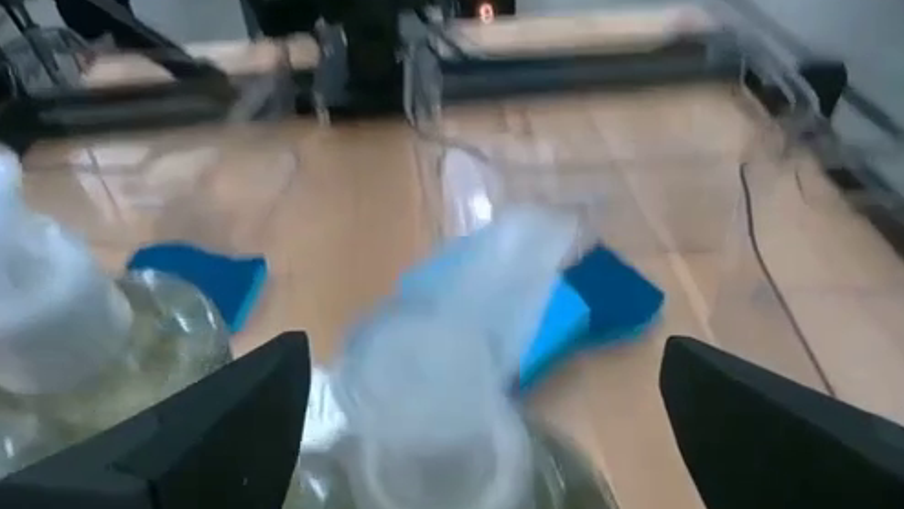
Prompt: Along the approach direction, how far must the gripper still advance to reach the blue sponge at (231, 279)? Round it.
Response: Roughly 29 centimetres.

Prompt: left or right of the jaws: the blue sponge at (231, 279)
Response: Pretty sure it's left.

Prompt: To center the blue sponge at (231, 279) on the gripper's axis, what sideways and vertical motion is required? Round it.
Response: Move the gripper 15 centimetres to the left and 10 centimetres down.

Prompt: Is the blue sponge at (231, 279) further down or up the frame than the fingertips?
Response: In the frame, the blue sponge at (231, 279) appears further up.

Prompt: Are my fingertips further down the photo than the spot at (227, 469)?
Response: No.

